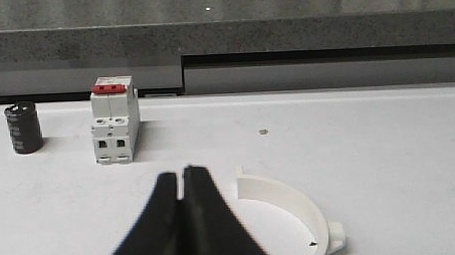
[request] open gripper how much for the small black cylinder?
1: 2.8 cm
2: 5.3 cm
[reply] 1: 2.8 cm
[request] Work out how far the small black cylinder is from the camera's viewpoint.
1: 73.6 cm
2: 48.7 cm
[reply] 2: 48.7 cm
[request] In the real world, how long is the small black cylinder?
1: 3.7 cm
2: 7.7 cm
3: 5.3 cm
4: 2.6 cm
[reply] 3: 5.3 cm
